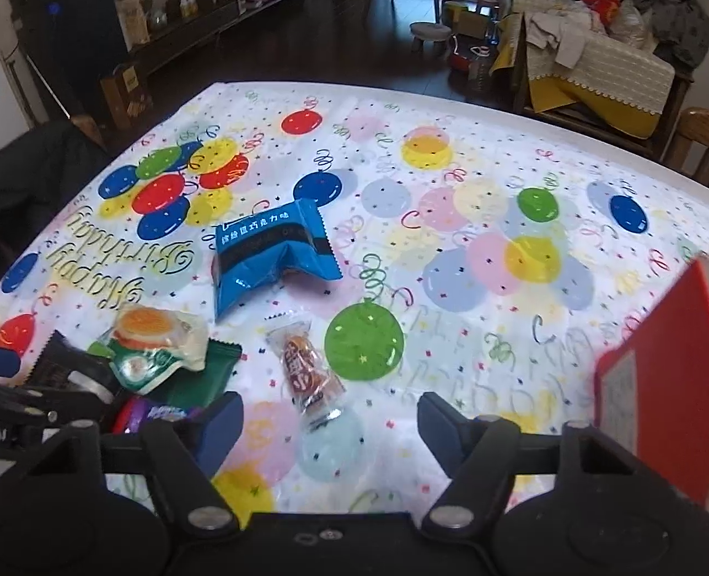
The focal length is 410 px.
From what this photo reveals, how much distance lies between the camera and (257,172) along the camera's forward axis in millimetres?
329

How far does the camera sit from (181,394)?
19.1 centimetres

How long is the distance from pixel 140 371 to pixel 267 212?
11.8 cm

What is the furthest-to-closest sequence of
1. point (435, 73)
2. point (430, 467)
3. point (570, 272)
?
point (435, 73), point (570, 272), point (430, 467)

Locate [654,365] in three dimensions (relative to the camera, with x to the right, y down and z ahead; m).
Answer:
(0.138, 0.033, 0.149)

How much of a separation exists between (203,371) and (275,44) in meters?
2.901

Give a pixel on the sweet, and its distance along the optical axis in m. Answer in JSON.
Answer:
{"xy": [309, 370], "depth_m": 0.208}

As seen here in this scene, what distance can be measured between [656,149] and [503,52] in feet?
2.795

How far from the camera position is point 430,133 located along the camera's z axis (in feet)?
1.206

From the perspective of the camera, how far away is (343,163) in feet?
1.099

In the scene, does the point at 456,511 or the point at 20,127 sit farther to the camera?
the point at 20,127

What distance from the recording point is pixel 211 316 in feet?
0.794

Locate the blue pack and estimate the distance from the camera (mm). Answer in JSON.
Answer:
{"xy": [270, 254], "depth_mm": 224}

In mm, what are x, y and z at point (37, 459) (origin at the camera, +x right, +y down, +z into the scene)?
(-63, 34, 59)

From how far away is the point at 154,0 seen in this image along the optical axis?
202.8cm

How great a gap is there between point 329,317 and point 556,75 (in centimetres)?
177.3

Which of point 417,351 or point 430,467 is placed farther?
point 417,351

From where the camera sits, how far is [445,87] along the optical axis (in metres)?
2.015

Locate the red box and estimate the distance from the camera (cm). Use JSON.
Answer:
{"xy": [672, 381], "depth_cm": 13.1}

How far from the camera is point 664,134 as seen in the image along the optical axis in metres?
1.387

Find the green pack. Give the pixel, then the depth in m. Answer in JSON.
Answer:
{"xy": [154, 348], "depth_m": 0.180}
